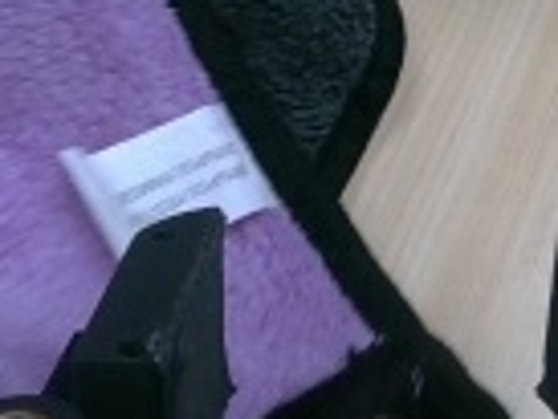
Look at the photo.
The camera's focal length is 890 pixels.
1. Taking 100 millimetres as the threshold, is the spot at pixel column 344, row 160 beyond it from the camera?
Yes
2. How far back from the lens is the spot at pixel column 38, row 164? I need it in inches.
Estimated at 6.0 inches.
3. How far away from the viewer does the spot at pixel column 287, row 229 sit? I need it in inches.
That's 6.0 inches.
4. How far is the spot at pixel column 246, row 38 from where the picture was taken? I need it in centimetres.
Looks like 17.7 centimetres.
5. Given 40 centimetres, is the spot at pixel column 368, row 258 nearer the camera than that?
Yes
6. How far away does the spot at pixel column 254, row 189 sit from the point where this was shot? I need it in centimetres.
15.4 centimetres or so.
